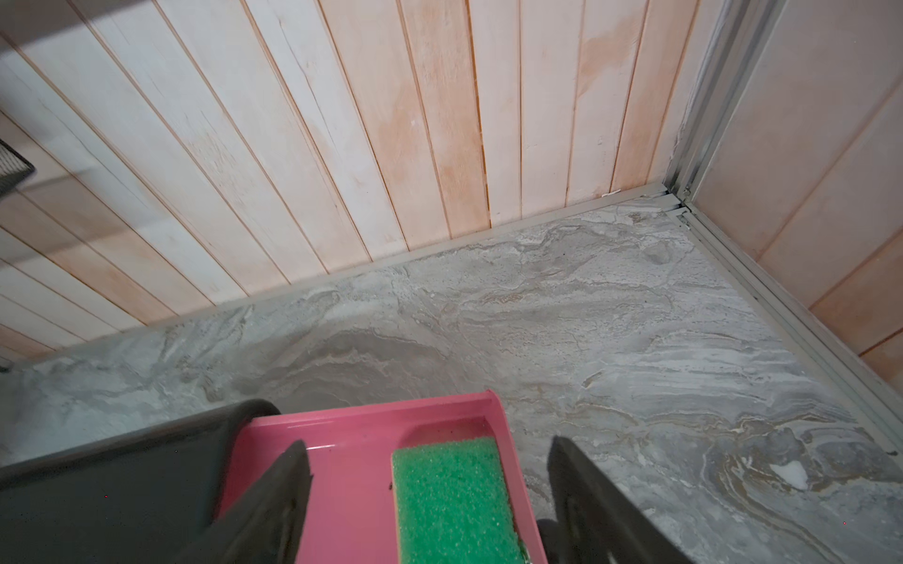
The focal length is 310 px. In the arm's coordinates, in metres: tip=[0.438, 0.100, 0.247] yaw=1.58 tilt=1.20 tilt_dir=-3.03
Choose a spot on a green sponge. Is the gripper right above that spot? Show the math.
Green sponge: pixel (456, 521)
Spot straight below the gripper: (486, 514)
Error right in the picture: about -0.017 m
Error up in the picture: about -0.003 m
Picture right, in the arm's axes = (cos(yaw), sin(yaw)) = (cos(1.58), sin(1.58)) = (-0.009, 1.000)
Picture up, in the arm's axes = (-sin(yaw), cos(yaw)) = (-1.000, -0.009)
Move = error right * picture right + error up * picture up = -0.017 * (-0.009, 1.000) + (-0.003) * (-1.000, -0.009) = (0.003, -0.017) m
New position = tip + move = (0.438, 0.100) + (0.003, -0.017) = (0.441, 0.083) m
Length of the move = sqrt(0.003^2 + (-0.017)^2) = 0.017 m
Lined up (within 0.02 m)? 0.017 < 0.02, so yes
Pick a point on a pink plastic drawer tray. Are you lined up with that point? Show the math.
Pink plastic drawer tray: pixel (352, 439)
Spot straight below the gripper: (486, 514)
Error right in the picture: about -0.086 m
Error up in the picture: about 0.040 m
Picture right, in the arm's axes = (cos(yaw), sin(yaw)) = (cos(1.58), sin(1.58)) = (-0.009, 1.000)
Picture up, in the arm's axes = (-sin(yaw), cos(yaw)) = (-1.000, -0.009)
Move = error right * picture right + error up * picture up = -0.086 * (-0.009, 1.000) + 0.040 * (-1.000, -0.009) = (-0.039, -0.086) m
New position = tip + move = (0.438, 0.100) + (-0.039, -0.086) = (0.399, 0.014) m
Length of the move = sqrt((-0.039)^2 + (-0.086)^2) = 0.094 m
Lined up (within 0.02 m)? 0.094 >= 0.02, so no
